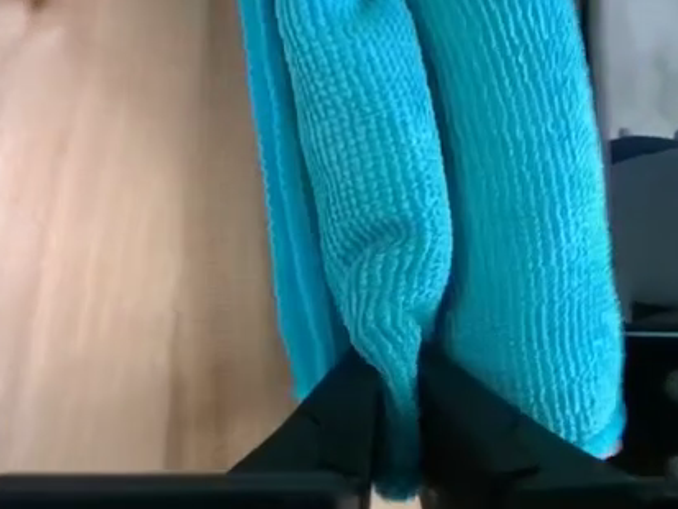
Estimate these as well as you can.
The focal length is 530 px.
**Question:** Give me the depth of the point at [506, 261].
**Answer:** 0.09m

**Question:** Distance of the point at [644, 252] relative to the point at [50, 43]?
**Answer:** 0.65m

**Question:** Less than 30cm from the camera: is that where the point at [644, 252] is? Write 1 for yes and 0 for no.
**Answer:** 0

